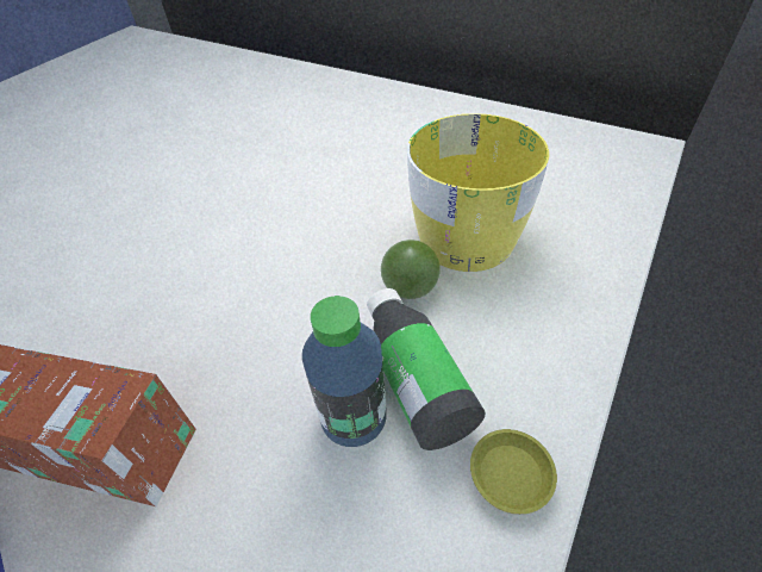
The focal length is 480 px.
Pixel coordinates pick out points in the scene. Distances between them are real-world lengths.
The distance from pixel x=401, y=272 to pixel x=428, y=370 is 10.9 centimeters.
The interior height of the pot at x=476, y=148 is 10.8 centimeters.
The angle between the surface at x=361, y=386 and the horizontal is 89 degrees.
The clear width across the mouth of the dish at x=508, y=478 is 5.4 centimeters.
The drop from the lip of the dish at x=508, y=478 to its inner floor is 1.0 centimeters.
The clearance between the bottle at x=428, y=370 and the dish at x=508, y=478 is 0.8 centimeters.
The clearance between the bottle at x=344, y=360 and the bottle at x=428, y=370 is 0.6 centimeters.
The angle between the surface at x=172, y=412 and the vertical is 0 degrees.
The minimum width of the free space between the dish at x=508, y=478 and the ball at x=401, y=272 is 13.8 centimeters.
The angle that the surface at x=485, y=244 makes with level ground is 81 degrees.
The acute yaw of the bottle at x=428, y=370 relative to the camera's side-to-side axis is 68 degrees.
